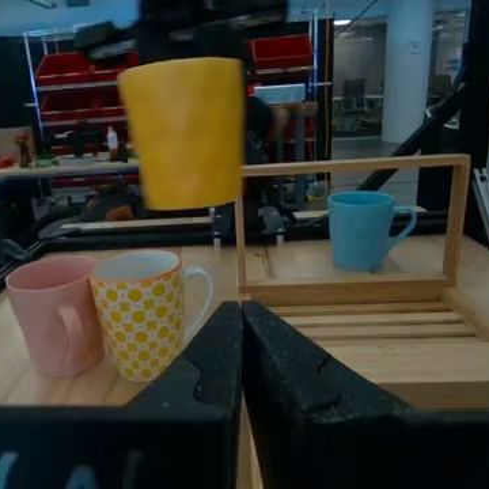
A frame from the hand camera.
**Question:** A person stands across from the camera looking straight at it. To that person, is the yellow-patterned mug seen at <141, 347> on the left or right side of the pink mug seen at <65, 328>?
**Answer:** Left

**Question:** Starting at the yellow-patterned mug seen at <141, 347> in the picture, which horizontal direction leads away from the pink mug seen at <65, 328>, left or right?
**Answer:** Right

